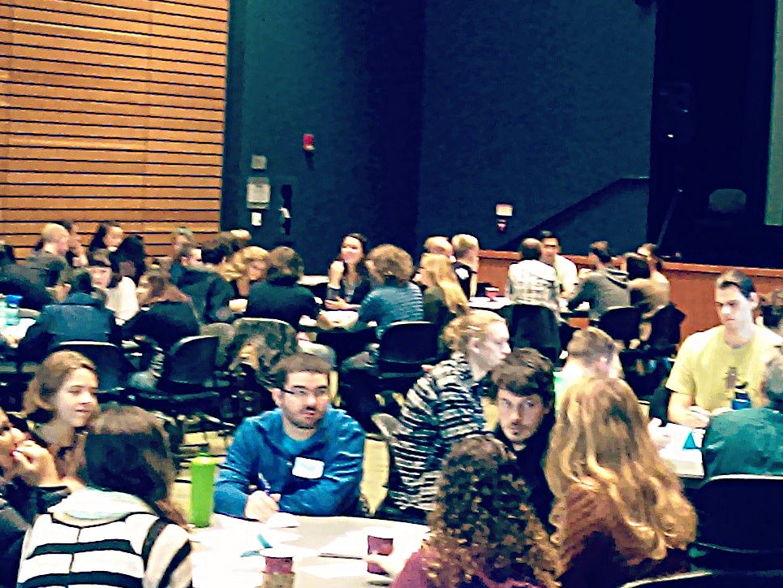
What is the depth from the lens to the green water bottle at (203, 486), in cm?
480.1
